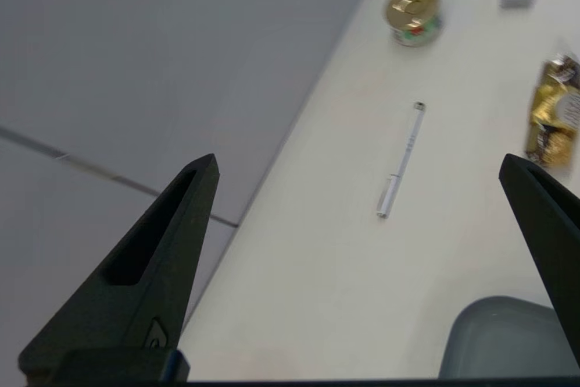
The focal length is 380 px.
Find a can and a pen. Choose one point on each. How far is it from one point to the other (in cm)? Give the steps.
Can: at (414, 14), depth: about 43.9 cm
Pen: at (402, 162), depth: about 41.6 cm
Gap across the image: about 17.6 cm
Depth gap = 43.9 - 41.6 = 2.3 cm
Distance = sqrt(gap across the image^2 + depth gap^2) = sqrt(17.6^2 + 2.3^2) = 17.7 cm
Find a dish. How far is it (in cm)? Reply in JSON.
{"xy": [502, 340], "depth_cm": 31.5}
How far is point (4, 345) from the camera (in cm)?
29.2
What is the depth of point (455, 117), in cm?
41.0
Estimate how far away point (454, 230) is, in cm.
36.8
